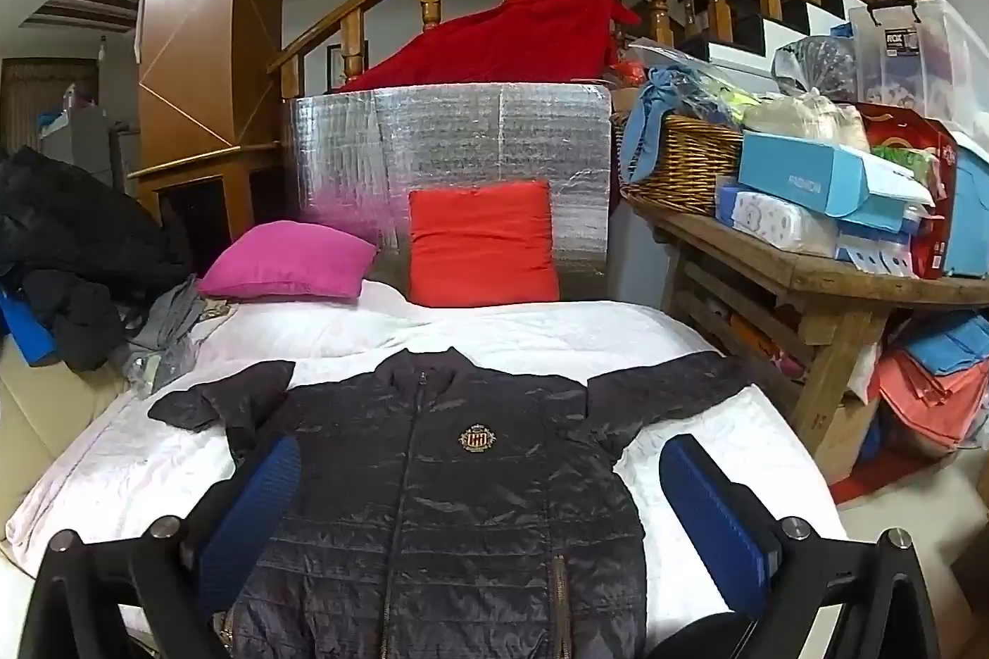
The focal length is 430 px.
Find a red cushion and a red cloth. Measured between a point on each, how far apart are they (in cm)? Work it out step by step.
Red cushion: at (478, 243), depth ≈ 114.4 cm
Red cloth: at (552, 36), depth ≈ 106.0 cm
Difference in the image plane ≈ 64.6 cm
Depth difference = 114.4 − 106.0 = 8.4 cm
Distance = √(difference in the image plane² + depth difference²) = √(64.6² + 8.4²) = 65.1 cm
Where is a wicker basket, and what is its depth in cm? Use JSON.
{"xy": [697, 151], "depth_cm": 77.0}
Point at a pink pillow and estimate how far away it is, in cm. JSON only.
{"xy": [279, 259], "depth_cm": 86.4}
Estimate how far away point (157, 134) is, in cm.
93.7
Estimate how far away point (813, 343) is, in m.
0.574
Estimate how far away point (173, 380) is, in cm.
73.3
